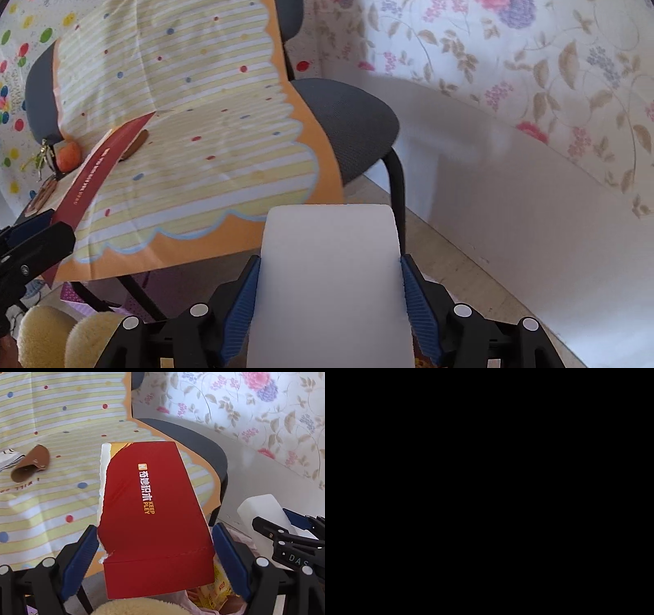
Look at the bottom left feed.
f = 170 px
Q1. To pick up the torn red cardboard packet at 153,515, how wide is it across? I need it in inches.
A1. 3.0 in

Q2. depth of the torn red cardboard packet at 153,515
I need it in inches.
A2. Maybe 4.8 in.

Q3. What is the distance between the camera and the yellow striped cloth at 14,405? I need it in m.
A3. The depth is 0.285 m.

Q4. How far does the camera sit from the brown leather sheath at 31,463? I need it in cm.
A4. Looks like 22.0 cm.

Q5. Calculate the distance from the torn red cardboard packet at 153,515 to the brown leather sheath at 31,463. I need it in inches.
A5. Roughly 8.7 in in a straight line.

